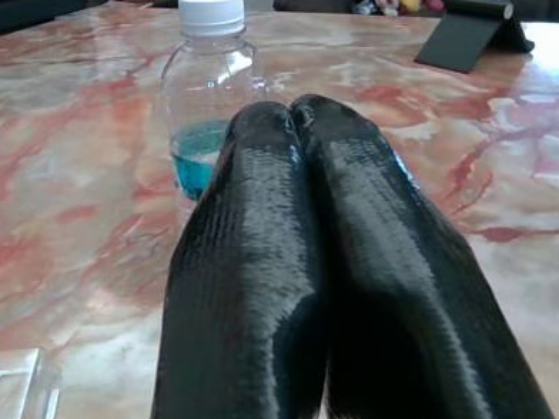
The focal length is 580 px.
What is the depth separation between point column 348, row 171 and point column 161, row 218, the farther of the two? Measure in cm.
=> 26.7 centimeters
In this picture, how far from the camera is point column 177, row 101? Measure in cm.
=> 26.0 centimeters
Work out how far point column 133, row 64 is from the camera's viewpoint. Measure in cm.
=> 64.8 centimeters
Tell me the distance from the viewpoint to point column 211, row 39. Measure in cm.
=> 24.5 centimeters
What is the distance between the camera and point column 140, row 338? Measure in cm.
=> 25.4 centimeters
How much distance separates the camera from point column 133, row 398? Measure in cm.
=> 22.6 centimeters
